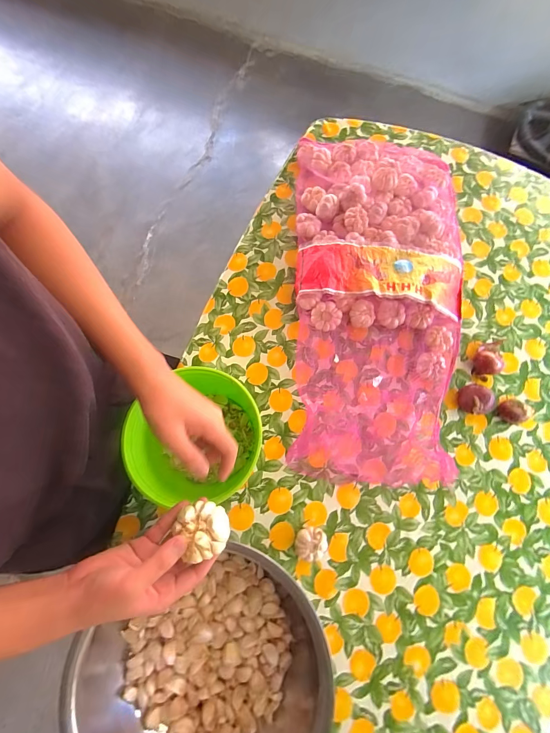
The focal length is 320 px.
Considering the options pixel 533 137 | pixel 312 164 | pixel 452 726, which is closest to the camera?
pixel 452 726

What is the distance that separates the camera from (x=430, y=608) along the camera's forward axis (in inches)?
22.91

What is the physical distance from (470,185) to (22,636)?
1.11 metres

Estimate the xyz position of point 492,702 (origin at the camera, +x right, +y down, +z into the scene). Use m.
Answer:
(0.375, 0.580, 0.560)

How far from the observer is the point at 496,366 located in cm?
64.7

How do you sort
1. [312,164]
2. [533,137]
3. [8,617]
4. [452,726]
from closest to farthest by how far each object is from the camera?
1. [8,617]
2. [452,726]
3. [312,164]
4. [533,137]

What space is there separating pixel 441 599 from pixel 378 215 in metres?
0.77

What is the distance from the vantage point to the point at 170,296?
152.6 cm

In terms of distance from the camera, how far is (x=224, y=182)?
162.7cm

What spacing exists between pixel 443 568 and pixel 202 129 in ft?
6.56

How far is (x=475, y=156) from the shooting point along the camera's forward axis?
0.83m

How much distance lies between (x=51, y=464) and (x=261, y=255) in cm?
59.0

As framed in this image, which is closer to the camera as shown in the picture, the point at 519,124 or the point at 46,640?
the point at 46,640

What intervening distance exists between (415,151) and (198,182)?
120.5cm

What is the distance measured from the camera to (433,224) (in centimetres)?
69.9

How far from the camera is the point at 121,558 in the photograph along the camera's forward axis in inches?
14.45

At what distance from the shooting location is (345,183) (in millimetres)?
738

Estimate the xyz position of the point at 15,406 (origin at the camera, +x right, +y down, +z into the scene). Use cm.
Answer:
(-20.4, 3.2, 25.5)

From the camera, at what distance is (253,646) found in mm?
526

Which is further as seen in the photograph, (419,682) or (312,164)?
(312,164)

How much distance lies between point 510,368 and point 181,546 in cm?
73.3

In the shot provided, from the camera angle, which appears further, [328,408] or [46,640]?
[328,408]

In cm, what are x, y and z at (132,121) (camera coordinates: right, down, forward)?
(-72.4, -124.4, 164.8)
